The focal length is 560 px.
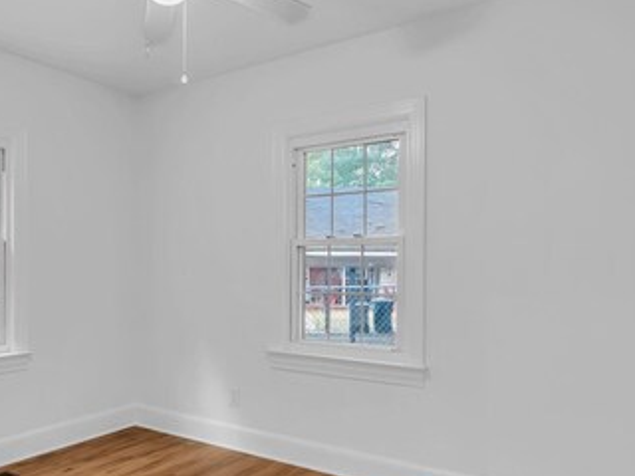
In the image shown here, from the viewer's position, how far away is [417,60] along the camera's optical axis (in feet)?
11.0

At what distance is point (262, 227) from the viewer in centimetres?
384

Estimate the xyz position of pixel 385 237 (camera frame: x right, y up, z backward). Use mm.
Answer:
(383, -7, -3441)

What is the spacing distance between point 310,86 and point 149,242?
5.67 ft

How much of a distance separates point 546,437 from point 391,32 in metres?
2.34

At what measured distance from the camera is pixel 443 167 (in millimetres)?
3249

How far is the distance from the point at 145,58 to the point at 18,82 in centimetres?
84

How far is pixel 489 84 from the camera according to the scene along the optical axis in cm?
315

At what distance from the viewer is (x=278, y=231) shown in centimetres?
378

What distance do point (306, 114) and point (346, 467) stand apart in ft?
7.30

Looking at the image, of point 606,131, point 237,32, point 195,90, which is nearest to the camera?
point 606,131

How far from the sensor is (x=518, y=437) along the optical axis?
2936 mm

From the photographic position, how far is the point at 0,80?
11.2ft

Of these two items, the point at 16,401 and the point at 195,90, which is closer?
the point at 16,401

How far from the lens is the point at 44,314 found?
3.63m

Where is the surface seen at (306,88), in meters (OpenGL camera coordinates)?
(-0.10, 0.94, -3.73)

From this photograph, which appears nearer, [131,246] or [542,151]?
[542,151]

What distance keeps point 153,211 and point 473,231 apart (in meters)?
2.42

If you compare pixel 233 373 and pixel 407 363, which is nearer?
pixel 407 363

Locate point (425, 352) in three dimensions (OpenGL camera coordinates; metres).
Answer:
(0.58, -0.65, -3.21)

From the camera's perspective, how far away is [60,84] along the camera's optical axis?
3827 mm

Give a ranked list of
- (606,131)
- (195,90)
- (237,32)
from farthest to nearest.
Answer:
(195,90), (237,32), (606,131)

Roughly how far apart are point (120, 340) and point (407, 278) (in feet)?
7.59
